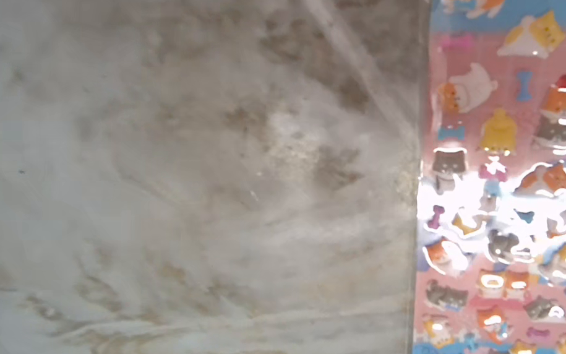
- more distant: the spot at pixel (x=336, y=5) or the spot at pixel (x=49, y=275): The spot at pixel (x=49, y=275).
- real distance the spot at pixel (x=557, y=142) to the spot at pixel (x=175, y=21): 0.094 metres.
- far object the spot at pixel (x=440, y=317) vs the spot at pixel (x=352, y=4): The spot at pixel (x=440, y=317).
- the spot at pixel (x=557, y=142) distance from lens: 0.087 metres.
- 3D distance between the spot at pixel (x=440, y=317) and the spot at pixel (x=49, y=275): 0.127 metres.
